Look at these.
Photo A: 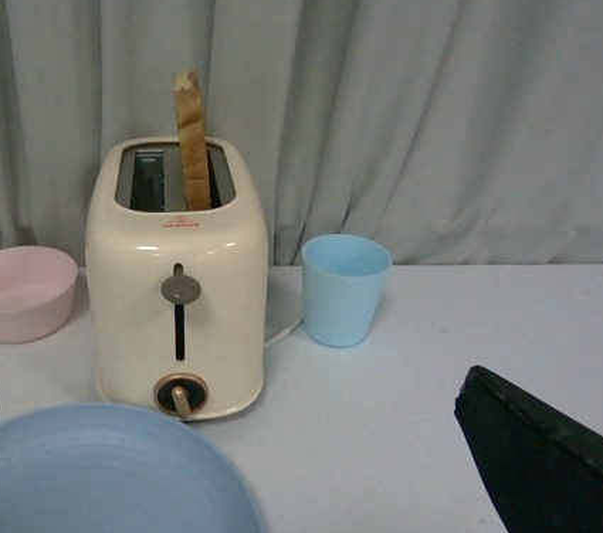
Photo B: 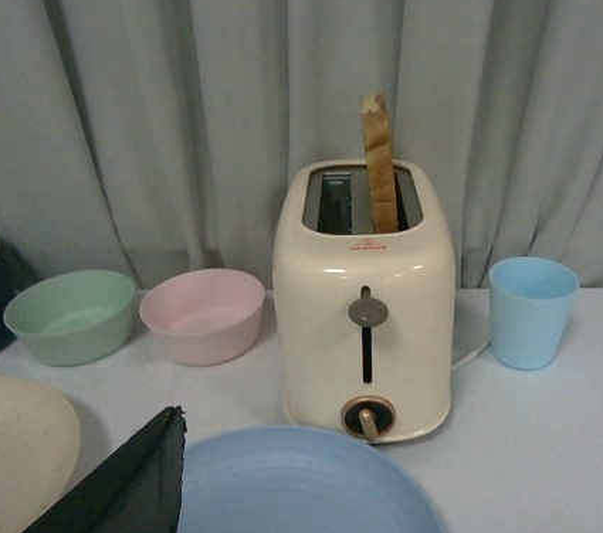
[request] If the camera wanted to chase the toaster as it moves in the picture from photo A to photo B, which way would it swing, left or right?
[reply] right
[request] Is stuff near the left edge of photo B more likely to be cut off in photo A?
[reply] yes
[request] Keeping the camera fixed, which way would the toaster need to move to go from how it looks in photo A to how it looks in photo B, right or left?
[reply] right
